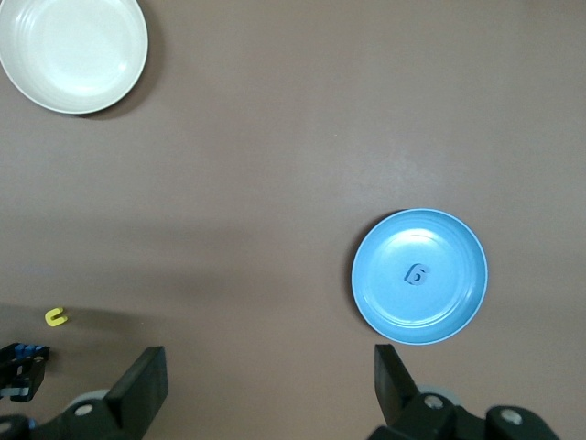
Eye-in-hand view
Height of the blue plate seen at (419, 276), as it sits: 0.02 meters.
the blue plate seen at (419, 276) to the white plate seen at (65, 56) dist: 0.60 meters.
